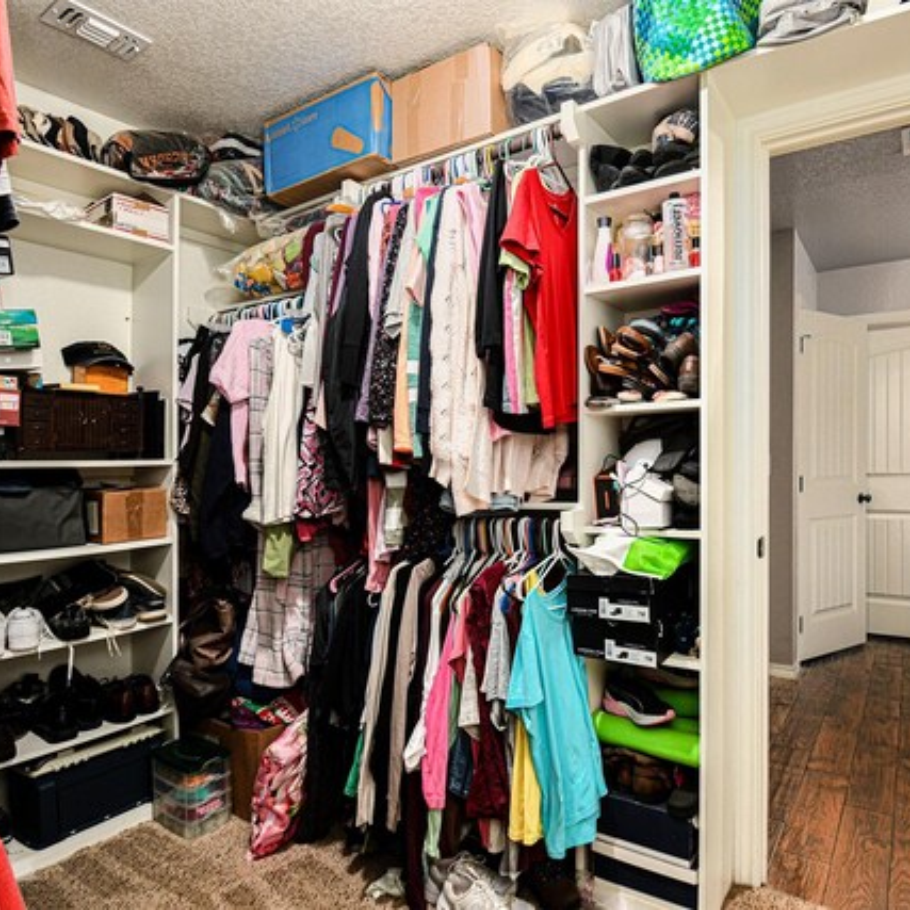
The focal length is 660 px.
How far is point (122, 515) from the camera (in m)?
2.309
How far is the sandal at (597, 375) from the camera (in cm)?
178.0
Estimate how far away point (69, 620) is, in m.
2.152
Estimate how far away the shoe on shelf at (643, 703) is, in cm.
179.7
